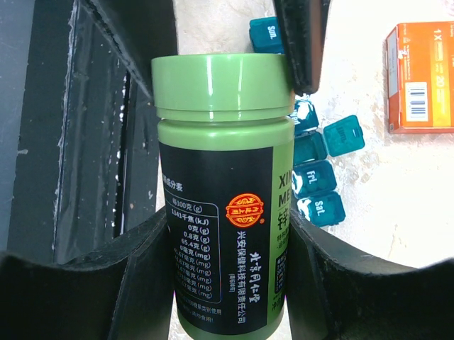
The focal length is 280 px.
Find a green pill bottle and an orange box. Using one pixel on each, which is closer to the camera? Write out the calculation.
Green pill bottle: pixel (224, 105), depth ≈ 7.7 cm
Orange box: pixel (420, 47), depth ≈ 25.0 cm
Compare the depths: 7.7 < 25.0
Closer: green pill bottle
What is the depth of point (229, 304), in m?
0.100
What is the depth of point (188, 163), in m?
0.086
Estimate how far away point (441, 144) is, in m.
0.266
